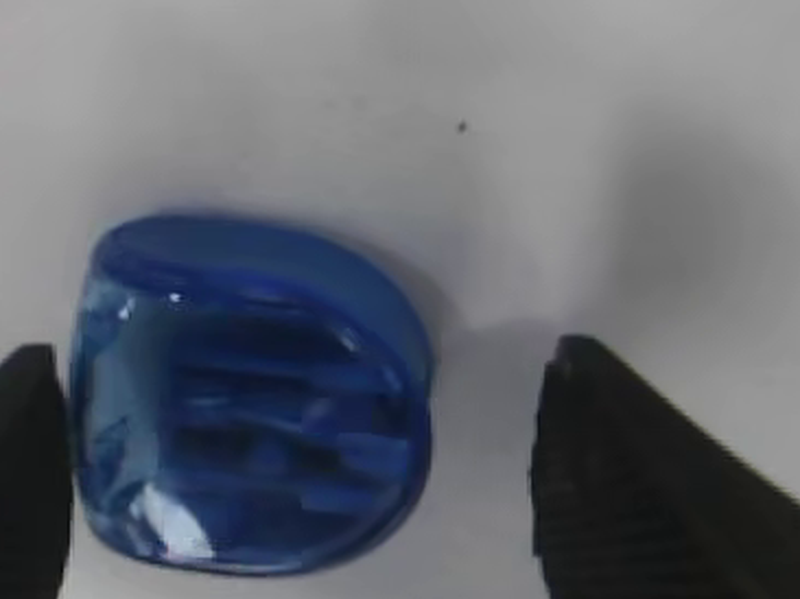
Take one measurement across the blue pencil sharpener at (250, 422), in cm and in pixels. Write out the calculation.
True size ≈ 3.9 cm
Edge pixels: (246, 573), (256, 219)
Size in pixels = √((256 - 246)² + (573 - 219)²) = 354 px
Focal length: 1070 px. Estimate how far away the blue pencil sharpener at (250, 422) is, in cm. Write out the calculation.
Distance from the camera = focal length · true size / size in pixels = 1070 · 3.9 / 354 = 11.8 cm
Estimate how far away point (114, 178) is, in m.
0.126
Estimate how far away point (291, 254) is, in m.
0.116
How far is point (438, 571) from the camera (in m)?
0.134
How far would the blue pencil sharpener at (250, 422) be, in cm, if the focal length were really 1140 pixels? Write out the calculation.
Distance from the camera = focal length · true size / size in pixels = 1140 · 3.9 / 354 = 12.6 cm
